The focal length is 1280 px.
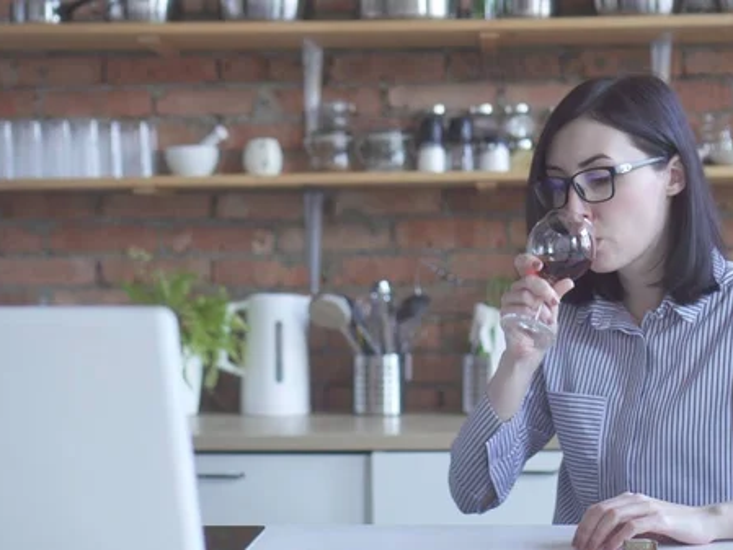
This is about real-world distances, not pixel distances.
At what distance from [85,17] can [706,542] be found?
226 cm

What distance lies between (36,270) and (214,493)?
94 centimetres

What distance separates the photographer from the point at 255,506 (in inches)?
107

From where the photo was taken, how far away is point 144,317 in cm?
81

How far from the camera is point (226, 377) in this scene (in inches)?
128

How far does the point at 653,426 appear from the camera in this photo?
168 cm

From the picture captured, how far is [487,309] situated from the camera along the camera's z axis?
3.02 metres

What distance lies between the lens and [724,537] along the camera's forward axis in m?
1.35

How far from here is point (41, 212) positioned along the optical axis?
3.34 meters

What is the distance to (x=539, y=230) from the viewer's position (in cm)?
145

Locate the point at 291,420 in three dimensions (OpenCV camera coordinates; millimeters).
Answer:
(-173, 335, 2956)

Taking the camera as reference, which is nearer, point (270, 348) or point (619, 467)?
point (619, 467)

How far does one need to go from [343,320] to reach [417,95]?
63cm

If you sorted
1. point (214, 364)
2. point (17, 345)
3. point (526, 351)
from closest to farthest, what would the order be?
point (17, 345) < point (526, 351) < point (214, 364)

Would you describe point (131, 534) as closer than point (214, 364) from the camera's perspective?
Yes

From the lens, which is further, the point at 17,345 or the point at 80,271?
the point at 80,271

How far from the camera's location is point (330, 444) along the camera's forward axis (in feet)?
8.83

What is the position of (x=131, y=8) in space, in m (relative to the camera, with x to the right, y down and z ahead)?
(-0.56, -0.64, 3.08)

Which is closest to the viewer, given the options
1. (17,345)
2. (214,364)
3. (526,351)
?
(17,345)

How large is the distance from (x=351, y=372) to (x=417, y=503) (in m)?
0.63

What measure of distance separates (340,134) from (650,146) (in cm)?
146

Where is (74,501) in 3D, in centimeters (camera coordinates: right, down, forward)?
(-19, 15, 85)
